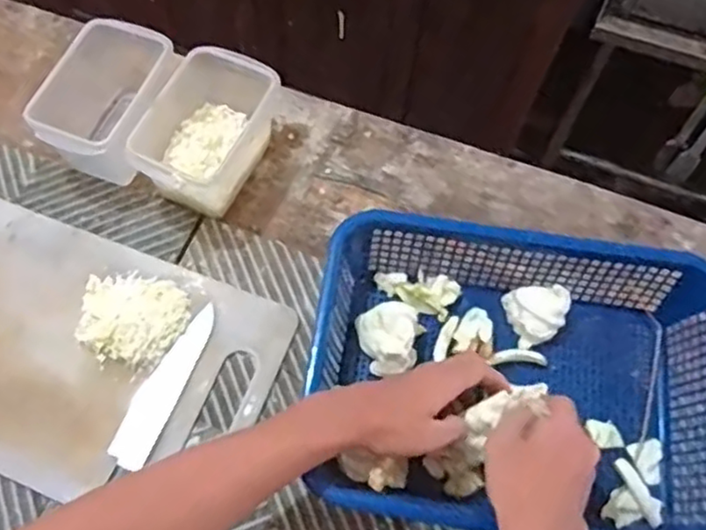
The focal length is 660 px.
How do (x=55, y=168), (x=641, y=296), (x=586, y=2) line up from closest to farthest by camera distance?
(x=641, y=296) < (x=55, y=168) < (x=586, y=2)

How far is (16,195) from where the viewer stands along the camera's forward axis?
2.335ft

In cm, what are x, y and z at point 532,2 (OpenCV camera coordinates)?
(35.3, -52.5, 137.9)

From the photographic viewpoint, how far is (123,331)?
0.621 m

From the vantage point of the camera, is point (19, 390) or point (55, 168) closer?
point (19, 390)

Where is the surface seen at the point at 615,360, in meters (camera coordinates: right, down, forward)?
(0.242, 0.090, 0.645)

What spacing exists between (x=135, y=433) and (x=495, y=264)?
37.4 centimetres

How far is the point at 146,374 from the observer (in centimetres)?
62.2

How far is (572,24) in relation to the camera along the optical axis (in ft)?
4.490

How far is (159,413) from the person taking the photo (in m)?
0.608

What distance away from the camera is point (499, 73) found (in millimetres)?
1478

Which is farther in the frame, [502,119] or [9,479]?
[502,119]

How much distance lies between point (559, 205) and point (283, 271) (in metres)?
0.300

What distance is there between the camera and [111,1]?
1660 mm

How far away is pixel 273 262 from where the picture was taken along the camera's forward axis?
0.687m

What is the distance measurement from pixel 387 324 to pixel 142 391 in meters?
0.242

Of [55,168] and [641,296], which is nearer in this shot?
[641,296]

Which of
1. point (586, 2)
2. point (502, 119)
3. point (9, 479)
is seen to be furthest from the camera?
point (502, 119)

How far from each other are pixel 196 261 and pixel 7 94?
0.335 meters

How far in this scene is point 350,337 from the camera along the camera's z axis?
639 mm

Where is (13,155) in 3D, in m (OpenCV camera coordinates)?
(-0.393, -0.126, 0.729)

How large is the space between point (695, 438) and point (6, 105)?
0.796m

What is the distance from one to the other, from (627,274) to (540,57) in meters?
0.923
